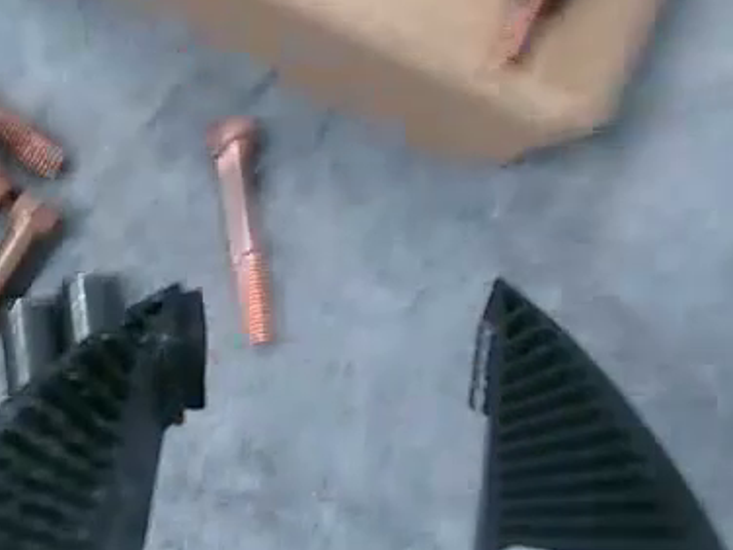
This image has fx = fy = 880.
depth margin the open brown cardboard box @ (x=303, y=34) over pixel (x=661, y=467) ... 15 centimeters
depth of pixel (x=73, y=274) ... 27 centimeters
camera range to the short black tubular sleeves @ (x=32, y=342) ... 25 centimeters
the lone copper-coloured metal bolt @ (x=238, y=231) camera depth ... 27 centimeters
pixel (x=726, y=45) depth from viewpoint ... 32 centimeters
